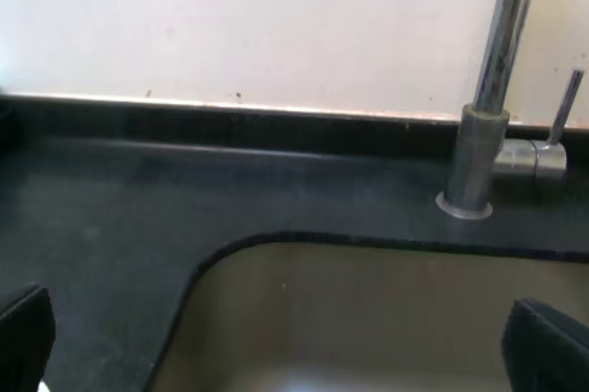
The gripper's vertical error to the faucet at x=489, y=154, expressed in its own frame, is 10.4cm down.
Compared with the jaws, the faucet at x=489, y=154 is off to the right.
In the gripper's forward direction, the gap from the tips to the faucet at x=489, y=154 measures 26.4cm.
